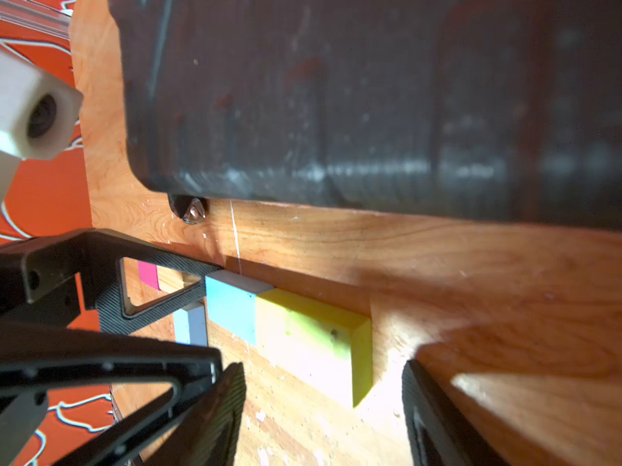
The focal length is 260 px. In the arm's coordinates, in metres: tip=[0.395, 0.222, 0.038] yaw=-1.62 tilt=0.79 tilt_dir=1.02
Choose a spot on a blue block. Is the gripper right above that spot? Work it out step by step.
Blue block: at (233, 290)
Spot straight below the gripper: (338, 367)
Error right in the image: about -0.077 m
Error up in the image: about 0.010 m
Image right, in the arm's axes = (cos(yaw), sin(yaw)) = (cos(-1.62), sin(-1.62)) = (-0.049, -0.999)
Image up, in the arm's axes = (-sin(yaw), cos(yaw)) = (0.999, -0.049)
Move = error right * image right + error up * image up = -0.077 * (-0.049, -0.999) + 0.010 * (0.999, -0.049) = (0.014, 0.076) m
Goal = tip + move = (0.395, 0.222) + (0.014, 0.076) = (0.409, 0.298) m
Distance to move = sqrt(0.014^2 + 0.076^2) = 0.077 m
Lined up (within 0.02 m)? 0.077 >= 0.02, so no
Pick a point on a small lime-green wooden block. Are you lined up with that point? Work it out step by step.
Small lime-green wooden block: at (313, 337)
Spot straight below the gripper: (338, 367)
Error right in the image: about -0.013 m
Error up in the image: about 0.006 m
Image right, in the arm's axes = (cos(yaw), sin(yaw)) = (cos(-1.62), sin(-1.62)) = (-0.049, -0.999)
Image up, in the arm's axes = (-sin(yaw), cos(yaw)) = (0.999, -0.049)
Move = error right * image right + error up * image up = -0.013 * (-0.049, -0.999) + 0.006 * (0.999, -0.049) = (0.007, 0.013) m
Goal = tip + move = (0.395, 0.222) + (0.007, 0.013) = (0.402, 0.235) m
Distance to move = sqrt(0.007^2 + 0.013^2) = 0.015 m
Lined up (within 0.02 m)? 0.015 < 0.02, so yes
